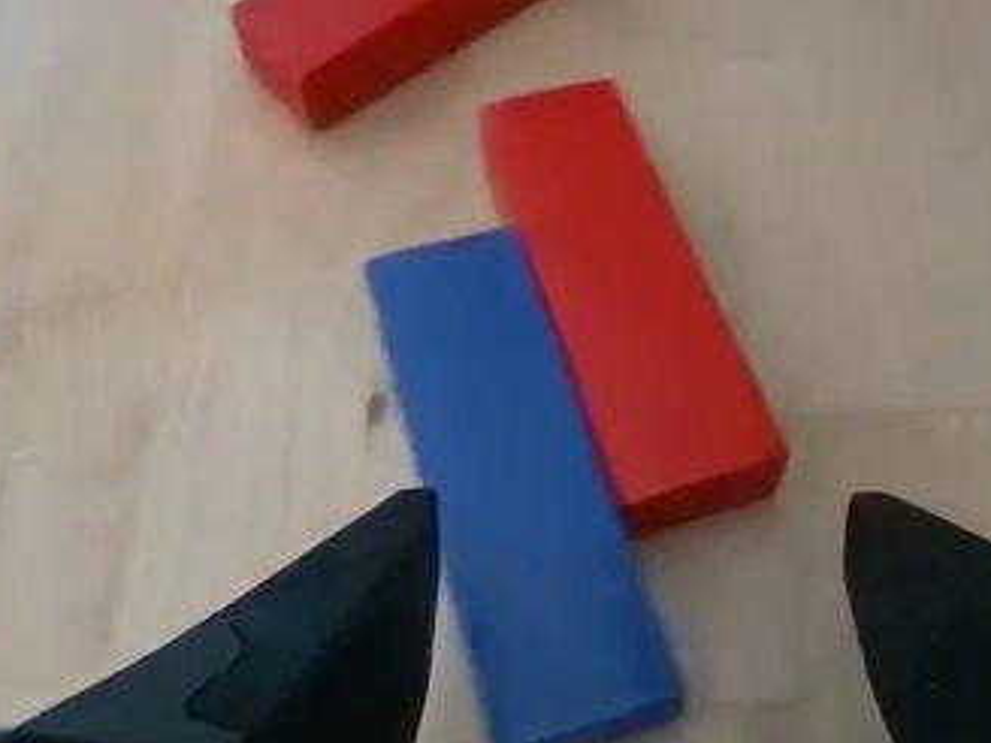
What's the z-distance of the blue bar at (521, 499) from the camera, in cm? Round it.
13
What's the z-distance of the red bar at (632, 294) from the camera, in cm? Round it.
15
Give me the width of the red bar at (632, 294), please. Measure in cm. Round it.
2
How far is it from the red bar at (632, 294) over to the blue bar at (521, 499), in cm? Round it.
4
